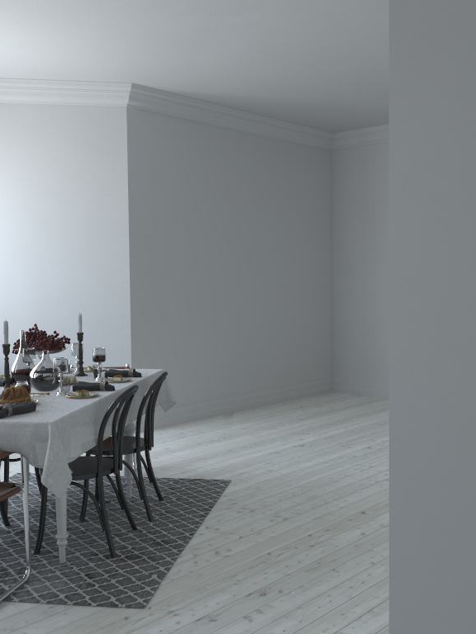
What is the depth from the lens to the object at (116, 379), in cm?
476.8
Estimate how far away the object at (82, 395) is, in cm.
415.9
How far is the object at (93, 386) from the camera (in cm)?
441.3
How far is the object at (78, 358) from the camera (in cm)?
522.4
